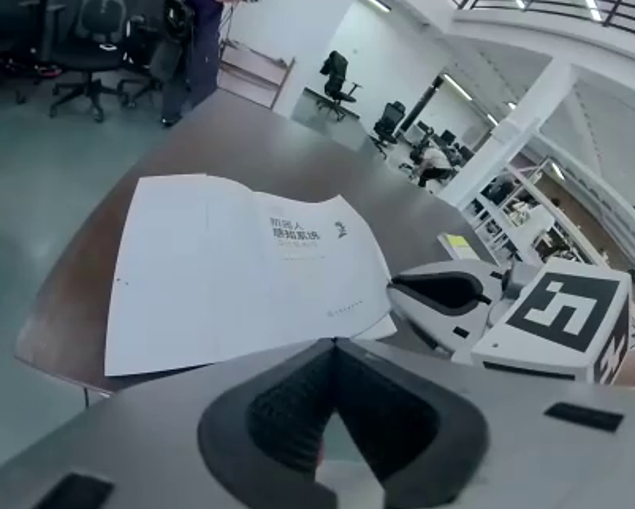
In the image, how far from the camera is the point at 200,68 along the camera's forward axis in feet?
4.072

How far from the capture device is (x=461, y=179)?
7.524 feet

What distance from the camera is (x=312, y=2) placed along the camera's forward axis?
153.5 cm

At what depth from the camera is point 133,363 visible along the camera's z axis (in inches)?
6.84

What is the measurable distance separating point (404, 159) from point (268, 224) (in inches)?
226.87

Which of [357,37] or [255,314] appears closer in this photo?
[255,314]

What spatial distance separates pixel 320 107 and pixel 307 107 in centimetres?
39.9

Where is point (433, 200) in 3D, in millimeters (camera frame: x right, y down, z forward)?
(490, -222, 930)

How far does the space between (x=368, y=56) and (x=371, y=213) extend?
526.5cm

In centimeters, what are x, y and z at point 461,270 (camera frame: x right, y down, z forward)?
(14.1, 1.8, 21.4)

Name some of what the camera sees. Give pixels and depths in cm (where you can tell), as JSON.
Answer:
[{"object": "book", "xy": [238, 268], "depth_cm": 28.7}, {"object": "person", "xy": [216, 5]}]

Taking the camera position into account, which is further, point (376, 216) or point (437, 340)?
point (376, 216)

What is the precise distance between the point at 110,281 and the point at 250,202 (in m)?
0.226

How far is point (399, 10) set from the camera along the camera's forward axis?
3.147 meters

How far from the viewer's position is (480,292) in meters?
0.185

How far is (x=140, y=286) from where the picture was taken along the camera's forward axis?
8.45 inches

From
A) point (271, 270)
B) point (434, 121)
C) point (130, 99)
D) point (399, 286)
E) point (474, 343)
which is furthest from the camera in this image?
point (434, 121)

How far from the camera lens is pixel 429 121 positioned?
5123 millimetres
